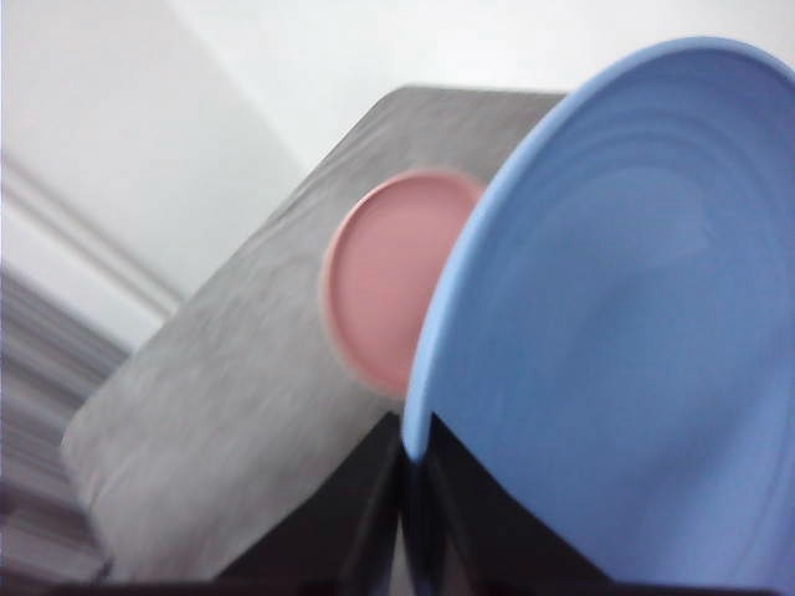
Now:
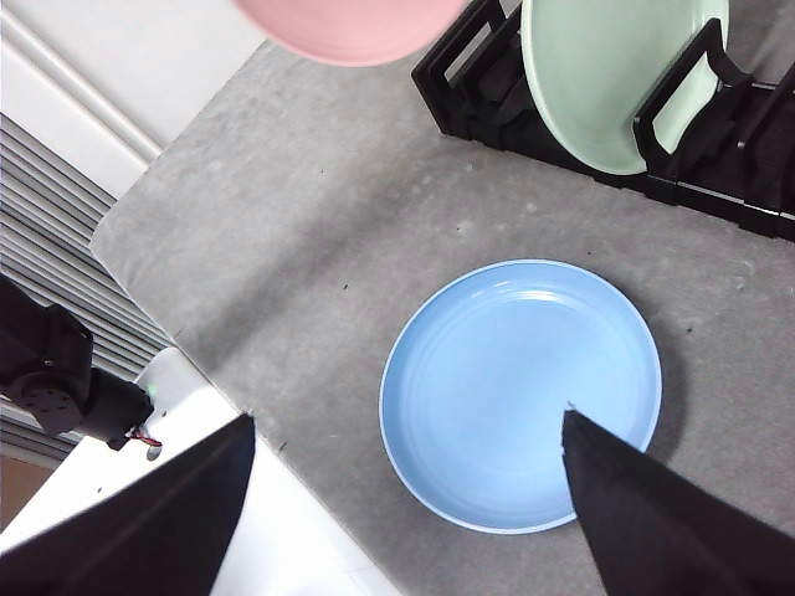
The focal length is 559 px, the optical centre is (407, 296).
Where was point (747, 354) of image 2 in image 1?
out of view
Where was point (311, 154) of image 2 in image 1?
[285, 378]
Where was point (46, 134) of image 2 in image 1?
[49, 283]
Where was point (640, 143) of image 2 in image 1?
hidden
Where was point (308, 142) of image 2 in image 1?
[284, 362]
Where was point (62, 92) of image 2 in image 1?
[67, 244]
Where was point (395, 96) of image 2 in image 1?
hidden
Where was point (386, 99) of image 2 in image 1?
hidden
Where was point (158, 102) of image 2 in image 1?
[163, 247]
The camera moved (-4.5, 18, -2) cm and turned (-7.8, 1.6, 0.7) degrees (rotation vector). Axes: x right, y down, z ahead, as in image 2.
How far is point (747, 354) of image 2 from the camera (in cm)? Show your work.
In image 1: out of view, so can't triangulate
Estimated depth ~ 35.4 cm
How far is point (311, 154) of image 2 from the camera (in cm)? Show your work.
In image 1: (285, 378)
Lens distortion: small
Corrected for the turn = (285, 378) rotated by (7.8, -1.6, -0.7) degrees = (270, 303)
Parallax in y = 303 - 154 = 149 px
Pixels from centre = 303 - 296 = 7 px
Depth = (focal length * move down - pixels from centre * move ahead) / parallax = (559 * 18 - 7 * (-2)) / 149 = (10062 - (-14)) / 149 = 10076 / 149 = 67.6 cm
